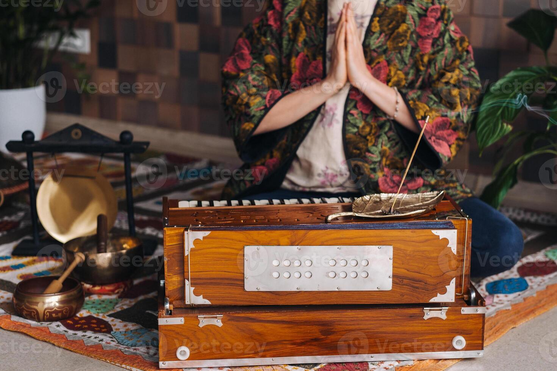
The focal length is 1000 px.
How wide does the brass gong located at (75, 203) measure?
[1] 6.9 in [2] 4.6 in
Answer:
[1] 6.9 in
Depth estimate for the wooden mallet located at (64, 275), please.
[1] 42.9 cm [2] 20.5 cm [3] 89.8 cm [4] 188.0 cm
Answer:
[4] 188.0 cm
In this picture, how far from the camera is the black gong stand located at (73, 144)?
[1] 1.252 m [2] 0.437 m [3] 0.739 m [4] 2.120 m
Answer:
[4] 2.120 m
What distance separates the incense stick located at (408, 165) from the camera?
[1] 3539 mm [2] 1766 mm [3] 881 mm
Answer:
[2] 1766 mm
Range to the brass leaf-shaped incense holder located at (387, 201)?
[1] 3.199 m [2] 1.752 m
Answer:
[2] 1.752 m
